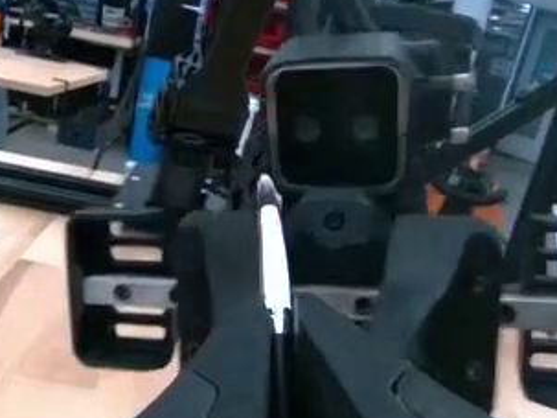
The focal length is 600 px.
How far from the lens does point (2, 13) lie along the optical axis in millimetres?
2104

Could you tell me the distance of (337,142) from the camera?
0.203 metres

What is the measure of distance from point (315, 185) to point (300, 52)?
4.5 cm

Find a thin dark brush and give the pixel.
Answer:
[274,262]

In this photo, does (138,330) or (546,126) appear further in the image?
(546,126)

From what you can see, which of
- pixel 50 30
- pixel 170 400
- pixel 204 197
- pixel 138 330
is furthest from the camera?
pixel 50 30

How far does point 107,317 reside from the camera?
0.211 metres

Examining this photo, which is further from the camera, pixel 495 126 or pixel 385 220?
pixel 495 126

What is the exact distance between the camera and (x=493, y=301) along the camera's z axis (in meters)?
0.169

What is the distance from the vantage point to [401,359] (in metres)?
0.078

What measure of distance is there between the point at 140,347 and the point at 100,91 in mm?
2112

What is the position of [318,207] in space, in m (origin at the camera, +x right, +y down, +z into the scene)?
(0.013, 0.000, 0.203)

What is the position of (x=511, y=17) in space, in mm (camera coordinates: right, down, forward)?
(1543, -1272, 4130)

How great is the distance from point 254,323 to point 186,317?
83mm

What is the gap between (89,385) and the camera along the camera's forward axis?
0.329 meters

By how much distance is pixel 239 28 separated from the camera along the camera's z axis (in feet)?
1.586

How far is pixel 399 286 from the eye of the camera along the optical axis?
0.156 metres
